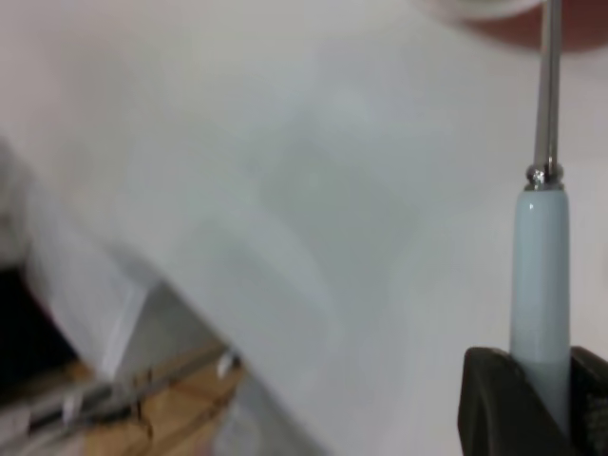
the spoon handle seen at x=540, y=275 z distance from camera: 11 cm
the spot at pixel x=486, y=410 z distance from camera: 10 cm
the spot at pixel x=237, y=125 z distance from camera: 34 cm
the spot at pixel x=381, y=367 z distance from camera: 31 cm
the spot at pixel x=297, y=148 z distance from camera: 32 cm
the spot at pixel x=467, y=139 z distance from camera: 26 cm
